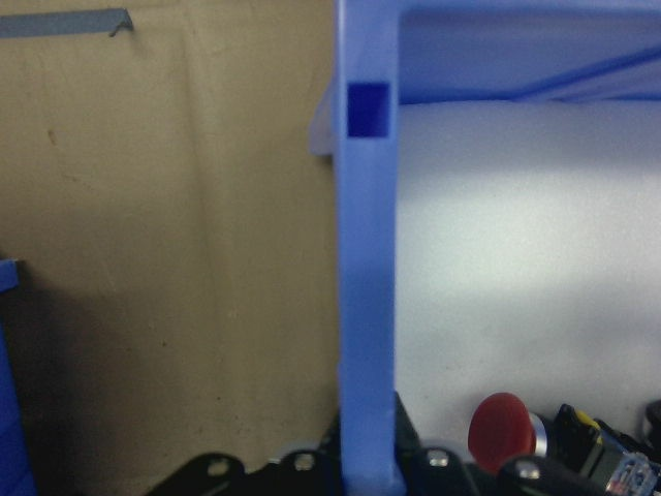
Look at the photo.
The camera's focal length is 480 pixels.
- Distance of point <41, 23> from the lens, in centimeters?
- 21.9 centimeters
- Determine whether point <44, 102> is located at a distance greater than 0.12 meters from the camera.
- Yes
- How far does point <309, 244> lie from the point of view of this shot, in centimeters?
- 24.3 centimeters
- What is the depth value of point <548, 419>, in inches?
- 8.9 inches
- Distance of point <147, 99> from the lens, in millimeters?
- 227 millimeters
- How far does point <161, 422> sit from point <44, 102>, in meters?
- 0.171 meters
